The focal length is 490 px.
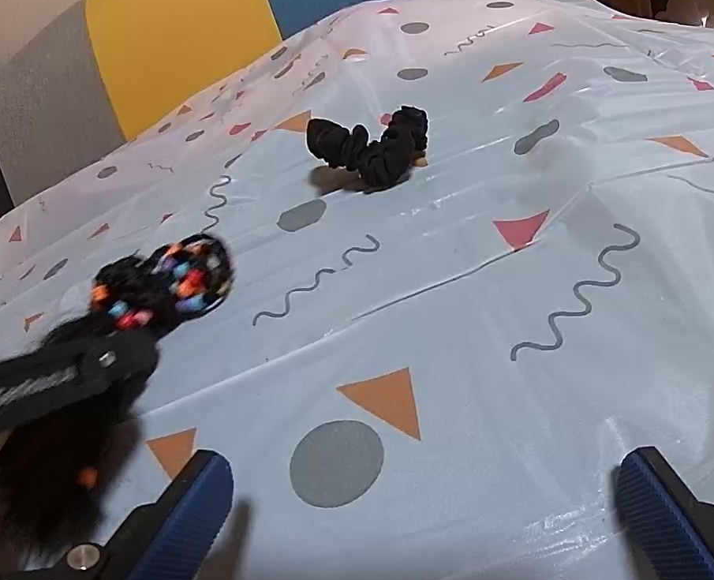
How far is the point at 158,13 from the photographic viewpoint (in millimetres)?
803

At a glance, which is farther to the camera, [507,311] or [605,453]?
[507,311]

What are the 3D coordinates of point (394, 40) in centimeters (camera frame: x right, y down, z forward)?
(3.1, -25.8, 45.4)

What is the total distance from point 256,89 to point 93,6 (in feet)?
1.918

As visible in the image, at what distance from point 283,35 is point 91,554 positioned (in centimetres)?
93.6

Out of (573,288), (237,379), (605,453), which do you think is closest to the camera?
(605,453)

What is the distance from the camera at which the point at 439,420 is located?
0.138 m

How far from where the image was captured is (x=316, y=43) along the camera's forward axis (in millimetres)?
562

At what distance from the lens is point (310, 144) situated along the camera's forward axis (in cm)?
28.1

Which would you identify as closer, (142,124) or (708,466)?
(708,466)

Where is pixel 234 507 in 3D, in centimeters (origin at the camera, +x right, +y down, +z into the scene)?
(-4.0, 6.7, 13.9)

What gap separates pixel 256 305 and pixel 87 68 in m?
0.950

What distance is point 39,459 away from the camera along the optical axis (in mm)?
134

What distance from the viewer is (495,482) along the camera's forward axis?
0.376ft

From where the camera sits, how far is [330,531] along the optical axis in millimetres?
121

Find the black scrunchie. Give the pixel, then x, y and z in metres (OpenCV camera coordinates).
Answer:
(373,150), at (0.008, -0.076, 0.257)

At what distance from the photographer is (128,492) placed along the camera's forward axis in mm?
157

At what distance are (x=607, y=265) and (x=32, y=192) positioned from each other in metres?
1.194
